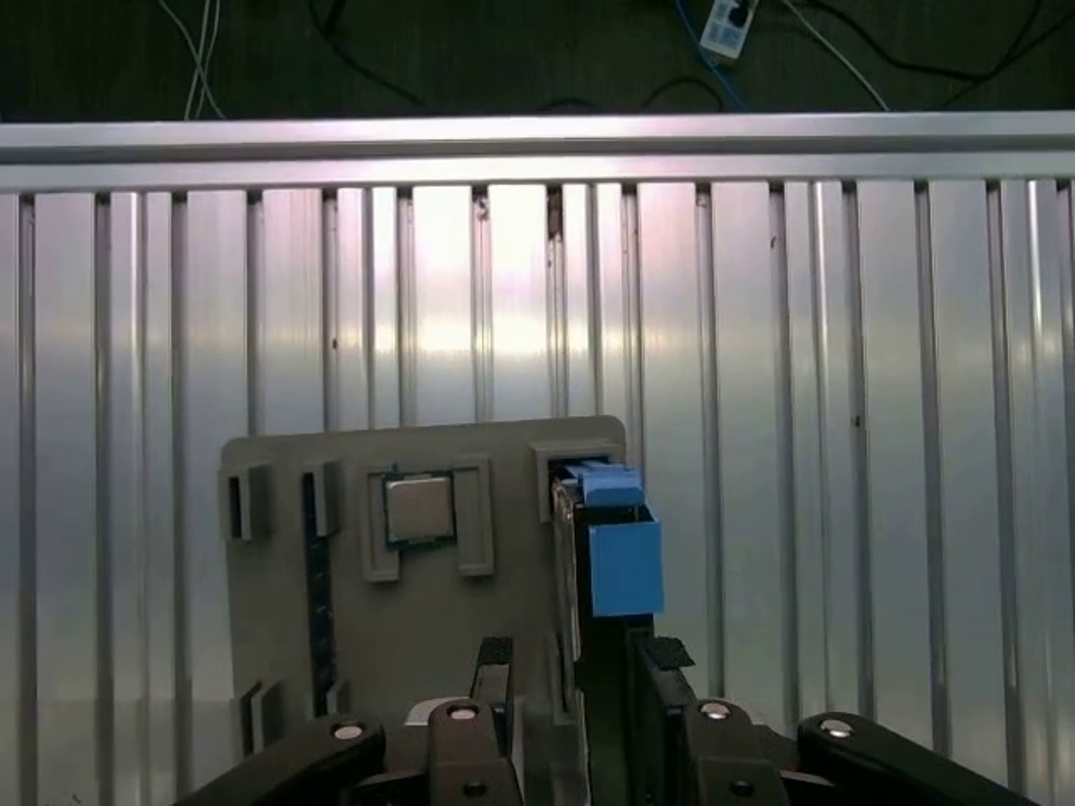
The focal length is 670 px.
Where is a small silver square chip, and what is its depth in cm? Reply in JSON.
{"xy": [420, 504], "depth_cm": 33.2}
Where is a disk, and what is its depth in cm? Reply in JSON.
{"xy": [607, 546], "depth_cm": 19.1}
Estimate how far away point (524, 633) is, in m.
0.339
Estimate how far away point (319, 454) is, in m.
0.340
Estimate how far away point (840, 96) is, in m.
1.216
